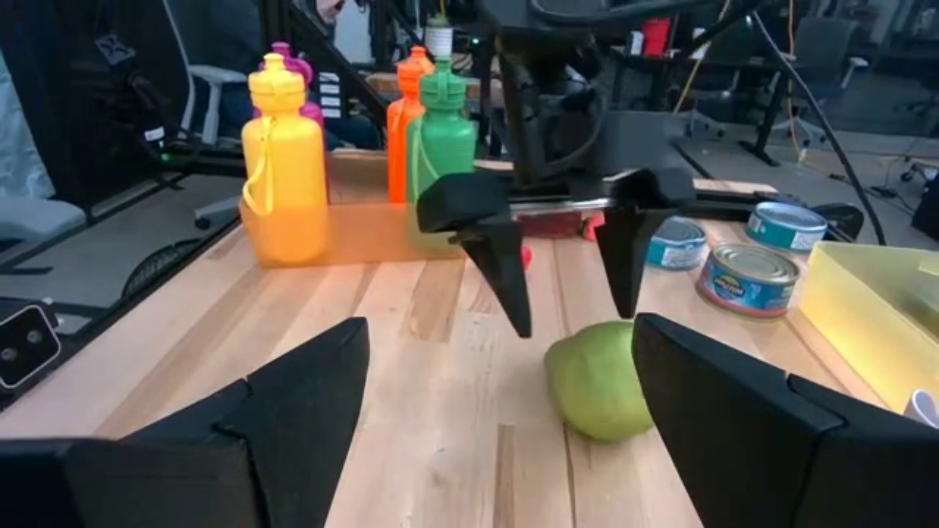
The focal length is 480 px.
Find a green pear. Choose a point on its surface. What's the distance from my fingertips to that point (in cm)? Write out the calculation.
Where the fingertips would meet: at (514, 340), depth ~ 10.9 cm
Green pear: at (594, 389), depth ~ 28.7 cm
Ahead = object depth - fingertip depth = 28.7 - 10.9 = 17.8 cm
Right of the fingertips ~ 6.6 cm
Down from the fingertips ~ 6.0 cm
Total distance = sqrt(ahead**2 + right**2 + down**2) = sqrt(17.8**2 + 6.6**2 + 6.0**2) = 19.9 cm
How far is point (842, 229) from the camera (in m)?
0.61
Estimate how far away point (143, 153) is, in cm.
71.1
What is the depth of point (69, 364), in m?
0.34
